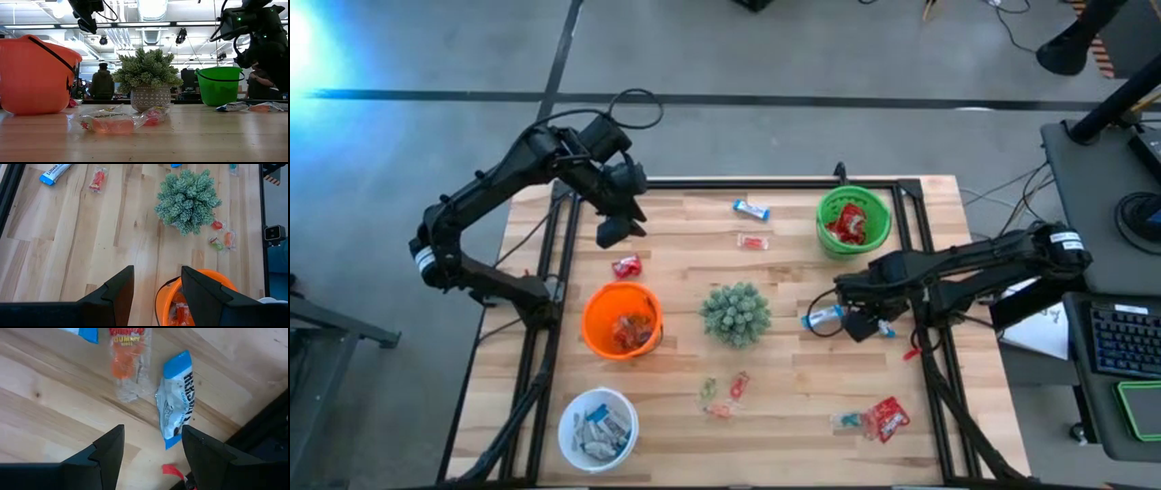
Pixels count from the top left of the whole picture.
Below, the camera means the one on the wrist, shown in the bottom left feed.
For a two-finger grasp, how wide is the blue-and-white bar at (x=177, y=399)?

My estimate is 1.4 inches.

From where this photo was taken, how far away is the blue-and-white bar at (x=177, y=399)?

Approximately 5.1 inches.

